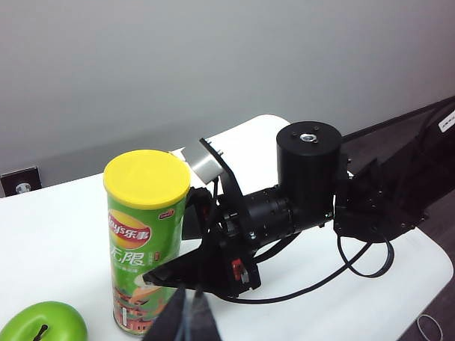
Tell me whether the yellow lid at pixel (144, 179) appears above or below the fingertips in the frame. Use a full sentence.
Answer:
In the frame, the yellow lid at pixel (144, 179) is above the fingertips.
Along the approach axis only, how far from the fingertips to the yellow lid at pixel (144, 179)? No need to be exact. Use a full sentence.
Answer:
Along the gripper's pointing direction, the yellow lid at pixel (144, 179) lies ahead of the fingertips by 7 inches.
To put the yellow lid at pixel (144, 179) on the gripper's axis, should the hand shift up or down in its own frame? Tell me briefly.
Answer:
It's down in the gripper's frame.
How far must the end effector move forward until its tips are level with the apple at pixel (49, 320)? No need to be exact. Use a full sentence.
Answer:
The gripper's remaining advance to be level with the apple at pixel (49, 320) is 6 inches.
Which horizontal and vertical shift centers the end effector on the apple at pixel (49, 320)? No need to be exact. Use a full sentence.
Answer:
To center the apple at pixel (49, 320) on the tool axis, the gripper moves 6 inches left and 8 inches down.
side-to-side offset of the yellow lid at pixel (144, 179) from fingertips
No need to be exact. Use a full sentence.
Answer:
In the left-right direction, the yellow lid at pixel (144, 179) is displaced from the claw by 2 inches left.
